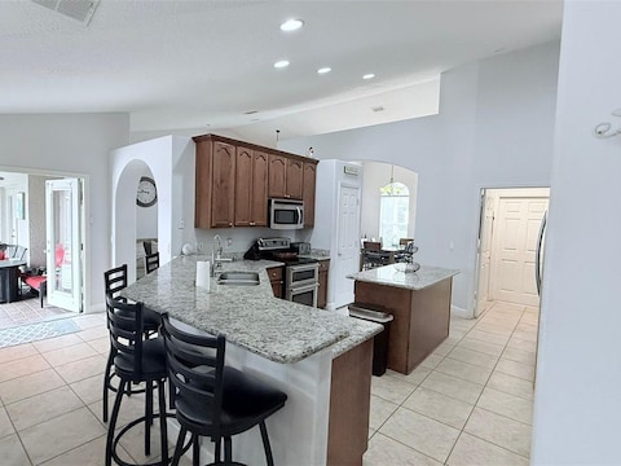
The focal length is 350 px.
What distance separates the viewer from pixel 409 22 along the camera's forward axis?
10.6 ft

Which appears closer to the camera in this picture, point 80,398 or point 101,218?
point 80,398

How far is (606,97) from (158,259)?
4.01 m

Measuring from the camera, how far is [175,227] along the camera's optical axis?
3.89 meters

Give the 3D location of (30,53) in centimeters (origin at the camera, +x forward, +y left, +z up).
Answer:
(197, 174, 112)

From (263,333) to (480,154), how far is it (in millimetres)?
4877

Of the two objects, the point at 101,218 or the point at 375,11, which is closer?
the point at 375,11

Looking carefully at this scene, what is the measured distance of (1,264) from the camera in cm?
498

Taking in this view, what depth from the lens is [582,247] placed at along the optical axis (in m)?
1.01

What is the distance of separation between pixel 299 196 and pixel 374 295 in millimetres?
2277

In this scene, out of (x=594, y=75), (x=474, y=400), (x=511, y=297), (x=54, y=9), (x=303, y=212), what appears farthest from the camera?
(x=511, y=297)

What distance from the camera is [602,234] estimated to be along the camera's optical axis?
99 cm

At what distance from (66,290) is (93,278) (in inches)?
25.8

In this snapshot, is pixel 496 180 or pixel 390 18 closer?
pixel 390 18

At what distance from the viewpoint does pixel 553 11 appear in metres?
3.75

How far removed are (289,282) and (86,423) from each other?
268 centimetres

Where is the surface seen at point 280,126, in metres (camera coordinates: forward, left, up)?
(7.85, 0.74, 2.41)

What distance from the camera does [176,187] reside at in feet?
12.7

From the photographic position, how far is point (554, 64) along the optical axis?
15.7 feet

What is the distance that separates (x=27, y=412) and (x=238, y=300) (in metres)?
1.93

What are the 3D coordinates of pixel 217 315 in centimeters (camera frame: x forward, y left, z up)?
(173, 48, -42)

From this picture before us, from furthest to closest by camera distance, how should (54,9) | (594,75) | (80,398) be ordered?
(80,398), (54,9), (594,75)

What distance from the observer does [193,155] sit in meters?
4.05
